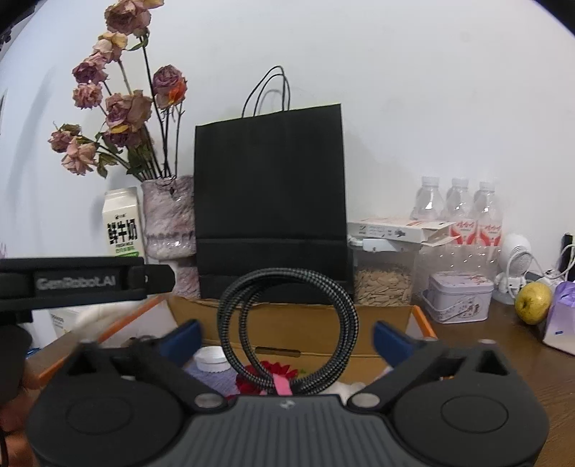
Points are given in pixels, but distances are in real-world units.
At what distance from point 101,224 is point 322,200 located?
25.35 inches

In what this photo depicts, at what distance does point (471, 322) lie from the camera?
13.65 inches

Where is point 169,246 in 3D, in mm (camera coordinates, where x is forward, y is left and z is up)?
(443, 212, 22)

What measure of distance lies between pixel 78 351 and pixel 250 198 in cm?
36.4

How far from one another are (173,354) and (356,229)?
358 mm

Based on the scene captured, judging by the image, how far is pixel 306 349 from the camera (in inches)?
12.53

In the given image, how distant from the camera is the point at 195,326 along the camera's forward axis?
0.393ft

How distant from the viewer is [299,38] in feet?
1.344

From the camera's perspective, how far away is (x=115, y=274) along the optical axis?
99 millimetres

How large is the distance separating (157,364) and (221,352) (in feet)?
0.685

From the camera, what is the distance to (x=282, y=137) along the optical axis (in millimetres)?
370

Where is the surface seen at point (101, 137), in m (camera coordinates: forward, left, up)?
(0.396, 0.375, 0.245)

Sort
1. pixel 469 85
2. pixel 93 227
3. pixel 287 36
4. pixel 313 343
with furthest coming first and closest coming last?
1. pixel 93 227
2. pixel 287 36
3. pixel 469 85
4. pixel 313 343

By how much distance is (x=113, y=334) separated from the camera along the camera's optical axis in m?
0.242

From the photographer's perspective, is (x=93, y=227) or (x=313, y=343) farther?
(x=93, y=227)

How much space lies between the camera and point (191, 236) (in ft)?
1.509

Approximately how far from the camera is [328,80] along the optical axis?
0.427 metres

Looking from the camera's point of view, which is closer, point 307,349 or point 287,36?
point 307,349

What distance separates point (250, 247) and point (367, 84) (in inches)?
14.86

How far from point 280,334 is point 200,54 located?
2.003 feet

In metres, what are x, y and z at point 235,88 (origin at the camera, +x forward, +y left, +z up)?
(0.466, 0.109, 0.356)

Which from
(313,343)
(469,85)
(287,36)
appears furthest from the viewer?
(287,36)

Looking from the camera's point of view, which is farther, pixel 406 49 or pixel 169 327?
pixel 406 49
